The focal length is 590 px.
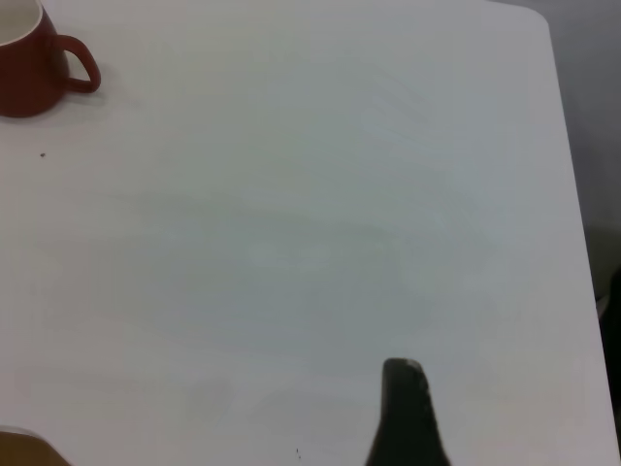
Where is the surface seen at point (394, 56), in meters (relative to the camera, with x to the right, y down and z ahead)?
(0.093, -0.188, 0.616)

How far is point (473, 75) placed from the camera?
613 millimetres

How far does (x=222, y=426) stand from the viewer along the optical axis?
0.413 m

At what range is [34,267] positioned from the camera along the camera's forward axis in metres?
0.460

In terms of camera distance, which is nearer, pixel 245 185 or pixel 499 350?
pixel 499 350

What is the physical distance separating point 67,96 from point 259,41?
0.196m

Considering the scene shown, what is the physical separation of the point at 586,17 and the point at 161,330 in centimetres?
60.4

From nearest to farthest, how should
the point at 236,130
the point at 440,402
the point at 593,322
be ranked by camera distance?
the point at 440,402 < the point at 593,322 < the point at 236,130

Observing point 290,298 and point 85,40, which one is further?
point 85,40

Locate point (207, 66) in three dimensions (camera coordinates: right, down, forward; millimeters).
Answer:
(-97, -169, 584)

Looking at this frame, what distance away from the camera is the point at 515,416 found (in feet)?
1.430

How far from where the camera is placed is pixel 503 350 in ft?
1.513

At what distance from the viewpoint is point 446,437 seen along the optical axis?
424mm

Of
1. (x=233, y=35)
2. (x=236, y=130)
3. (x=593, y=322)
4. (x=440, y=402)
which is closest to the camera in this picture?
(x=440, y=402)

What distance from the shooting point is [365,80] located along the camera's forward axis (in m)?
0.596

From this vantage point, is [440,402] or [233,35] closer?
[440,402]

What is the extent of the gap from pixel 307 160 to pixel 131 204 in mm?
159

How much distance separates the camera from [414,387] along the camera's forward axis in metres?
0.115

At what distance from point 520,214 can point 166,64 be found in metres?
0.363

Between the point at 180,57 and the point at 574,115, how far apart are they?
0.539m

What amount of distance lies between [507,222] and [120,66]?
0.390m

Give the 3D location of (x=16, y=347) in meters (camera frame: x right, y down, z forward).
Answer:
(-0.207, 0.078, 0.428)

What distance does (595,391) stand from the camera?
0.451 meters
